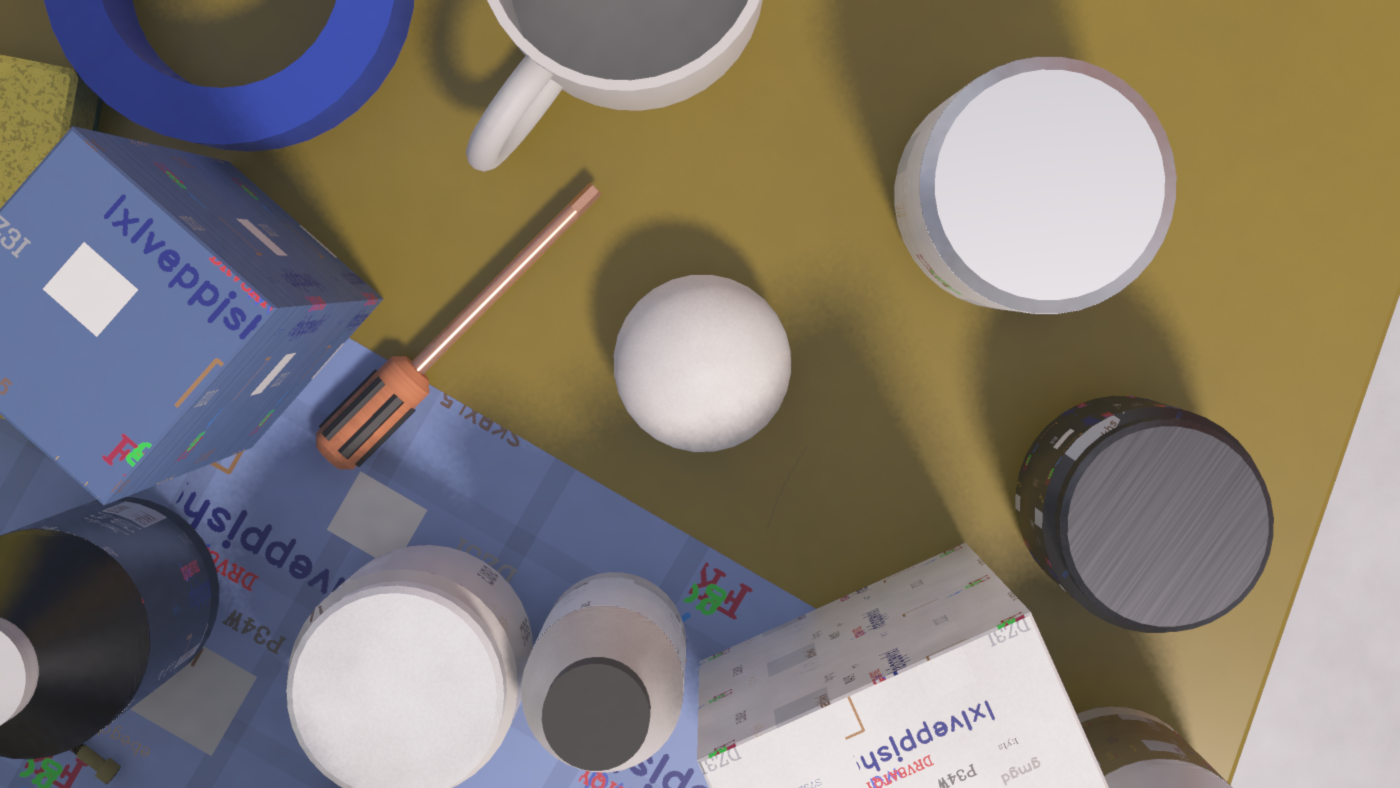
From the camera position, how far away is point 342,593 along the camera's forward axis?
77.7 centimetres

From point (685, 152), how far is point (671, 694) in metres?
0.19

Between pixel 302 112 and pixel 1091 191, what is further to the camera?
pixel 302 112

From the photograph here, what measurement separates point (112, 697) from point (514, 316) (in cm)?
19.6

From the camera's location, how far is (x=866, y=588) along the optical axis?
0.85 meters

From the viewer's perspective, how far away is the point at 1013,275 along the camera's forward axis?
73.9 cm

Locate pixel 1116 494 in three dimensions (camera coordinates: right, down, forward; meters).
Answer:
(0.122, 0.030, 0.756)

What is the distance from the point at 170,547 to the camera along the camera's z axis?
809mm

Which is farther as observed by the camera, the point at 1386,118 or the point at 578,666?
the point at 1386,118

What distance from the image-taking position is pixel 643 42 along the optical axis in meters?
0.84

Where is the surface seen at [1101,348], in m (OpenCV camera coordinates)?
(0.133, -0.015, 0.849)

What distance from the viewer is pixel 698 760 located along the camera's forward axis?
26.80 inches

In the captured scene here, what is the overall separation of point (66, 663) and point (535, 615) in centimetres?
19.1

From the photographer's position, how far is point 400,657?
760mm

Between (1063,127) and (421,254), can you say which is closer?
(1063,127)

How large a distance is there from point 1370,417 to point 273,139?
93.7cm

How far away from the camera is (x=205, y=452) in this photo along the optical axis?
0.75 meters
